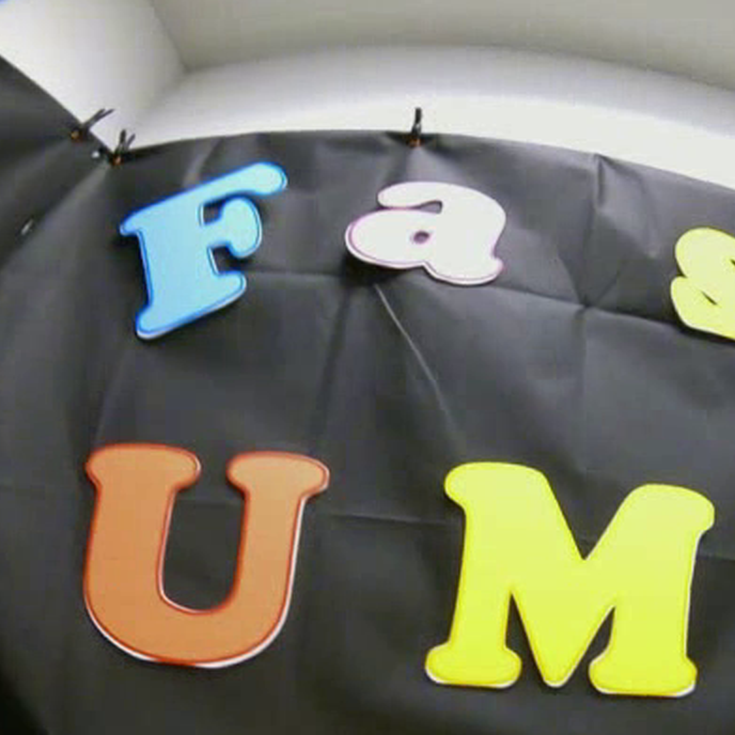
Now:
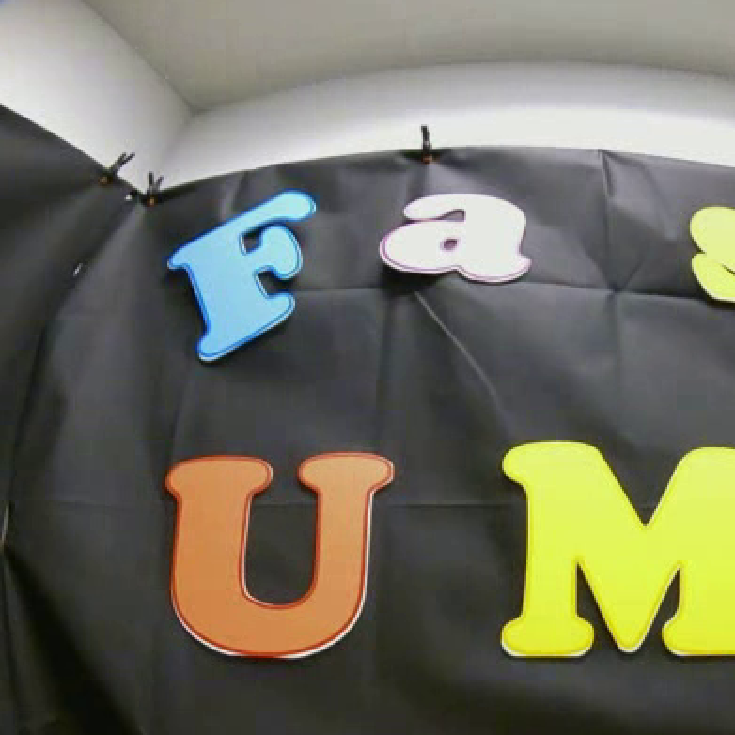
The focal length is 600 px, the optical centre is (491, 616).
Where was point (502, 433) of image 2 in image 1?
[448, 447]
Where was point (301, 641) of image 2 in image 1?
[218, 650]
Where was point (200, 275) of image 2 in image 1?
[151, 244]
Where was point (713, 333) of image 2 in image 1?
[679, 361]
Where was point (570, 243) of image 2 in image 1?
[547, 250]
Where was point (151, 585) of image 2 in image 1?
[64, 577]
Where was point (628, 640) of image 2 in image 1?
[555, 674]
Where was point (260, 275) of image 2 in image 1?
[215, 250]
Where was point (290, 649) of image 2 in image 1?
[206, 657]
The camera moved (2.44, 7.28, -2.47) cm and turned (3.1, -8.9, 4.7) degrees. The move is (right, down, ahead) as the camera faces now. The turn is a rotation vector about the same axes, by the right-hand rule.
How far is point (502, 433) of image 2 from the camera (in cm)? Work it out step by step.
Match in image 1: (448, 447)
Lens distortion: too large to triangulate
Depth by eye ≈ 71.5 cm
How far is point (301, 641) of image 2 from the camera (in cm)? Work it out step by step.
Match in image 1: (218, 650)
Lens distortion: too large to triangulate
Depth by eye ≈ 73.2 cm
